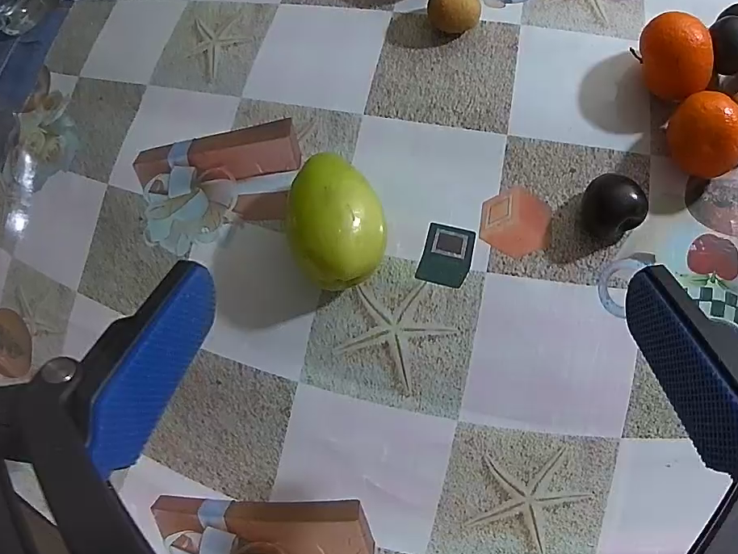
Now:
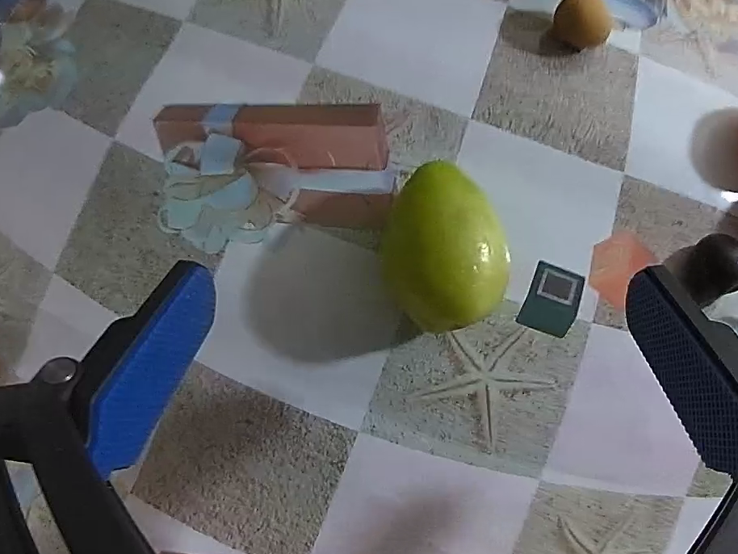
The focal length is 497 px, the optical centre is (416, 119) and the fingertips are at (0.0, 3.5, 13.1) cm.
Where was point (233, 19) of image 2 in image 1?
[181, 75]
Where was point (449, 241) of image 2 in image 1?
[318, 213]
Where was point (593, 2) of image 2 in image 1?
out of view
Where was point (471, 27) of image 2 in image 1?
[362, 38]
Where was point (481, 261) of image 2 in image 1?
[347, 225]
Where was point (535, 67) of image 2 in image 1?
[418, 59]
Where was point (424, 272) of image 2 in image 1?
[306, 242]
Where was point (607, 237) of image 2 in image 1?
[496, 194]
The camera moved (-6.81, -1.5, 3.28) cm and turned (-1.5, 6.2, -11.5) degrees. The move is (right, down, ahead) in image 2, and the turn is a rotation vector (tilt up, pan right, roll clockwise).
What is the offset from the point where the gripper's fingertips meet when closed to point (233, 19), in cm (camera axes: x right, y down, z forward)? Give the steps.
Same point in image 1: (181, 75)
Lens distortion: too large to triangulate
Depth by eye ≈ 20.4 cm
Right of the camera ≈ -8.0 cm
Down from the camera ≈ -4.4 cm
From the fingertips = (right, down, depth) - fingertips = (-8.0, -4.4, 20.4) - (0.0, 3.5, 13.1) = (-8.0, -7.9, 7.3) cm
Between the fingers? no
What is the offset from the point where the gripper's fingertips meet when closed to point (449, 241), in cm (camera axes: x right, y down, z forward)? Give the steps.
Same point in image 1: (318, 213)
Lens distortion: small
Without the rotation = (318, 213) rotated by (1.5, -6.2, 11.5) degrees = (245, 175)
Disparity in x = 245 - 449 = -204 px
Pixels from centre = 245 - 416 = -171 px
Depth = (focal length × move right - pixels from centre × move ahead) / disparity = (497 × (-6.81) - (-171) × 3.28) / (-204) = (-3384.57 - (-560.88)) / (-204) = -2823.69 / (-204) = 13.8 cm
Right of the camera = (x - centre x) × depth / focal length = (449 - 416) × 13.8 / 497 = 0.9 cm
Down from the camera = (y - centre y) × depth / focal length = (241 - 119) × 13.8 / 497 = 3.4 cm
From the fingertips = (right, down, depth) - fingertips = (0.9, 3.4, 13.8) - (0.0, 3.5, 13.1) = (0.9, -0.1, 0.7) cm
Between the fingers? maybe
